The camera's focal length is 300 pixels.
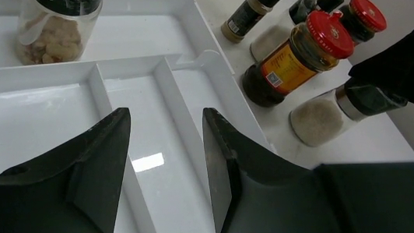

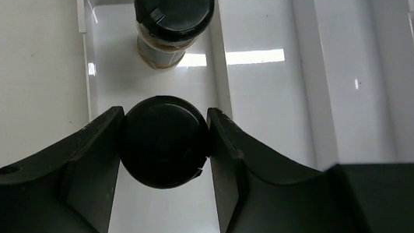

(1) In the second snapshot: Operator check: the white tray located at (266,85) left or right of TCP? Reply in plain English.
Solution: Relative to the gripper, the white tray located at (266,85) is on the right.
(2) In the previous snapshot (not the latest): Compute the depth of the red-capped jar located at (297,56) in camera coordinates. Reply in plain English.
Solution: The z-distance from the camera to the red-capped jar located at (297,56) is 35.6 cm.
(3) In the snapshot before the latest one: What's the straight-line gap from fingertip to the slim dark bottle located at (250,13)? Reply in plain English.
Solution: The straight-line distance between the gripper tips and the slim dark bottle located at (250,13) is 32.9 cm.
